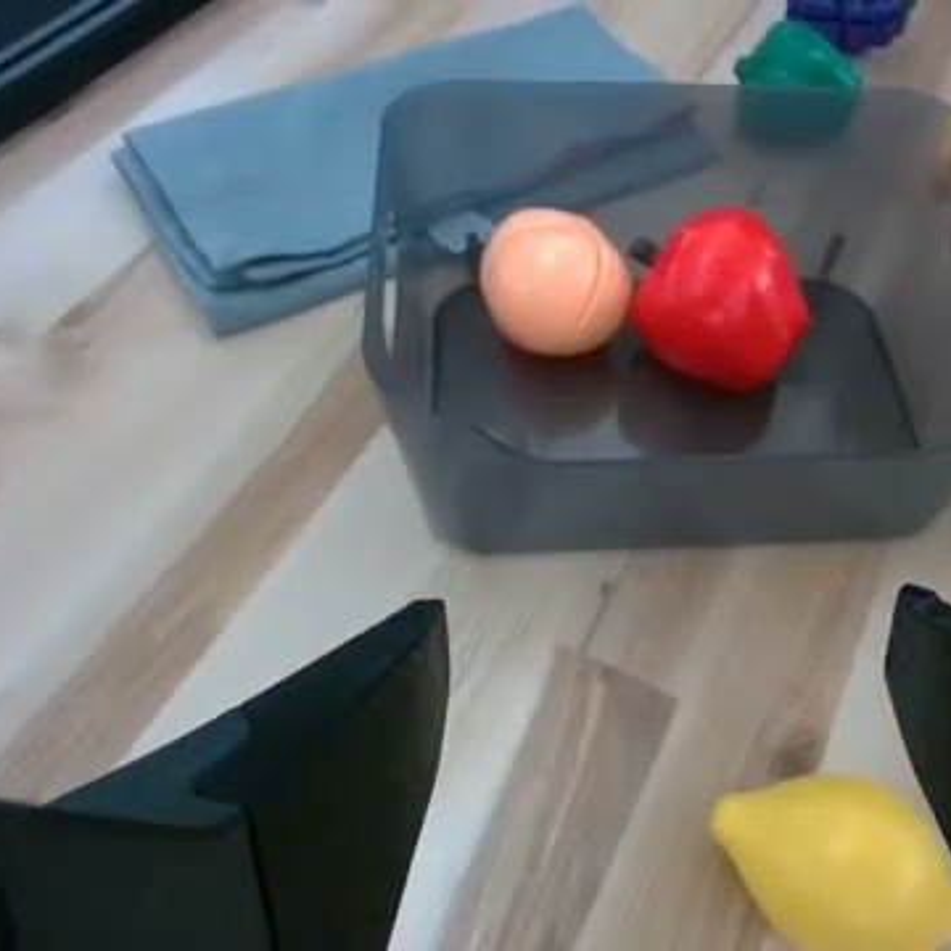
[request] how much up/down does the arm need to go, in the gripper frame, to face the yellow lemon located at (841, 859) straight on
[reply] 9.3 cm down
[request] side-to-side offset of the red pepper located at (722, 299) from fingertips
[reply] 3.4 cm right
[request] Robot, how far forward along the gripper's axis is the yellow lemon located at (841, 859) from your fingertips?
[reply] 5.9 cm
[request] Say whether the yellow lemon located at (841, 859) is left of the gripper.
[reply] nope
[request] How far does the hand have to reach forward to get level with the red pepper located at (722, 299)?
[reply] 18.6 cm
